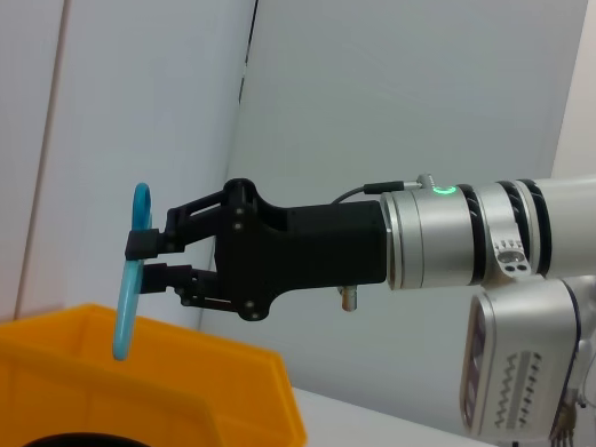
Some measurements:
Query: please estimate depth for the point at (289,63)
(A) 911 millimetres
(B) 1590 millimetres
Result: A
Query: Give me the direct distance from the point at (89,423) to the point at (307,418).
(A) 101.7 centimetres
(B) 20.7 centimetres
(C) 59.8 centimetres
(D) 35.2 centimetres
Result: D
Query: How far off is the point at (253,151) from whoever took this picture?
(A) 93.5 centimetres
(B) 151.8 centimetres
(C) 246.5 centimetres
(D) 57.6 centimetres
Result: A
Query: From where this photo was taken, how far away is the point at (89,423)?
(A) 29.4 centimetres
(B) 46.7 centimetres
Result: B
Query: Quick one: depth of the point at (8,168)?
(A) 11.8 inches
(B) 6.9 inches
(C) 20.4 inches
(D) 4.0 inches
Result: C
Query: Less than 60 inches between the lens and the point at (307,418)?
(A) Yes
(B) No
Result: A
